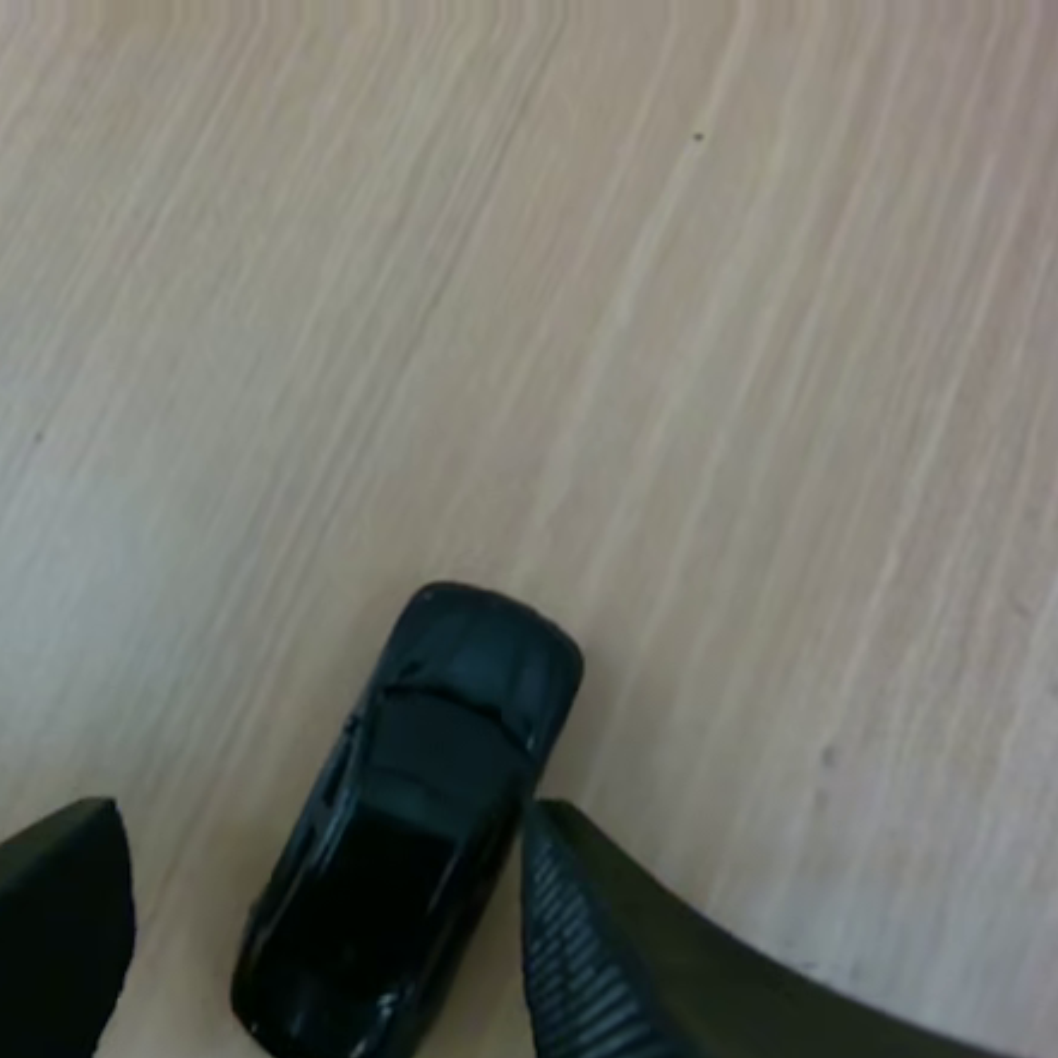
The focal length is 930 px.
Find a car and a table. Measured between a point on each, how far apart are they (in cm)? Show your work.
Car: pixel (406, 828), depth ≈ 12.0 cm
Table: pixel (737, 361), depth ≈ 14.8 cm
Gap in the image plane ≈ 8.5 cm
Depth gap = 14.8 − 12.0 = 2.8 cm
Total distance = √(gap in the image plane² + depth gap²) = √(8.5² + 2.8²) = 8.9 cm
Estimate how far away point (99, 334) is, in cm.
15.4
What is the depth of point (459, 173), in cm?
15.5
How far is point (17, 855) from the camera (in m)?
0.101
